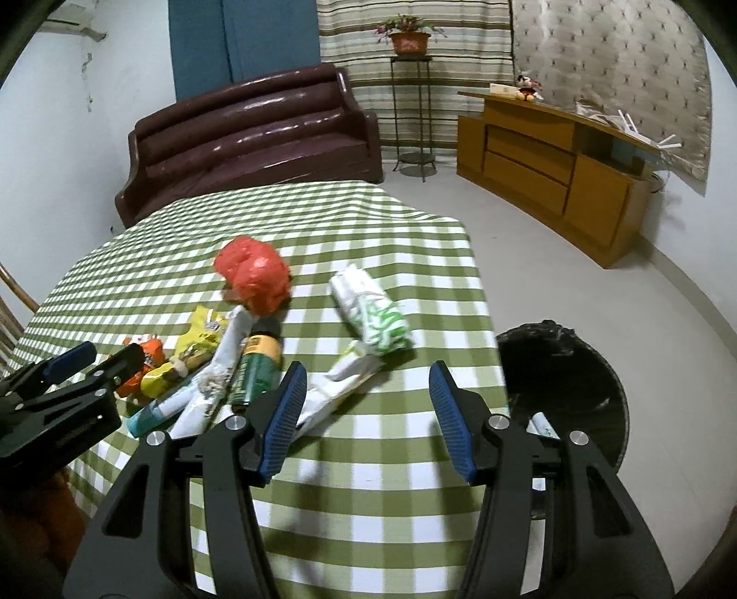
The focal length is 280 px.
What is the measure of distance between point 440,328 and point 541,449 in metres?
0.126

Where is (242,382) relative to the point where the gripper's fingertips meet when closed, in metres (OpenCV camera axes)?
(-0.072, 0.010, 0.014)

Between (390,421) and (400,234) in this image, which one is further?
(400,234)

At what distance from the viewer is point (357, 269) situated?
0.639 ft

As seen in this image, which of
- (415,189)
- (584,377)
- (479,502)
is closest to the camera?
(479,502)

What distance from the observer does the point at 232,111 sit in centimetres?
164.8

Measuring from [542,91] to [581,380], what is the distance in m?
2.066

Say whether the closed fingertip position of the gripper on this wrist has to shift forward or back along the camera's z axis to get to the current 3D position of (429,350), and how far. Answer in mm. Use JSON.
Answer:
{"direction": "forward", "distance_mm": 44}

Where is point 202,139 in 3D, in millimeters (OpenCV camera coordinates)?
(-1268, -1212, 1652)

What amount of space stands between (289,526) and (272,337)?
0.373ft

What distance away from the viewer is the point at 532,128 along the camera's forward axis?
3.685ft

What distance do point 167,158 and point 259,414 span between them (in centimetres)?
244.3

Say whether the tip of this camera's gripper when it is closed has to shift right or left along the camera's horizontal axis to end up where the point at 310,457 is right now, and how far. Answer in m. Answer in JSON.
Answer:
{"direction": "left", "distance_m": 0.031}

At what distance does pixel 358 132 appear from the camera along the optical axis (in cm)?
175.8

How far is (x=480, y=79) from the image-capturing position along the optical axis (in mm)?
1587

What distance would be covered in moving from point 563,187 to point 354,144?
4.274 ft

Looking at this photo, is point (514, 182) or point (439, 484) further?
point (514, 182)

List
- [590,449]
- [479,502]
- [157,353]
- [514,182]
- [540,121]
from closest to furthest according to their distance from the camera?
[590,449] → [479,502] → [157,353] → [540,121] → [514,182]

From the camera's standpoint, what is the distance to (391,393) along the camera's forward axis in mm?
151

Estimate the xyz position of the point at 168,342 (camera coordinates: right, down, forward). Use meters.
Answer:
(-0.170, 0.037, 0.196)

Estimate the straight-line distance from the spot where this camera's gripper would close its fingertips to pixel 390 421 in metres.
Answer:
0.030

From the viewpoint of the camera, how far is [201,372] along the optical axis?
0.159 metres

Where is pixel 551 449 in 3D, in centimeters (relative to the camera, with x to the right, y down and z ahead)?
(5.4, 4.5, 6.3)

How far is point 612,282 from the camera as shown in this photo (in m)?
1.002

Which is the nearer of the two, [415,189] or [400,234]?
[400,234]

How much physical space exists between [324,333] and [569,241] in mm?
1563

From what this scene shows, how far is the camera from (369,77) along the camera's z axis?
1.798m
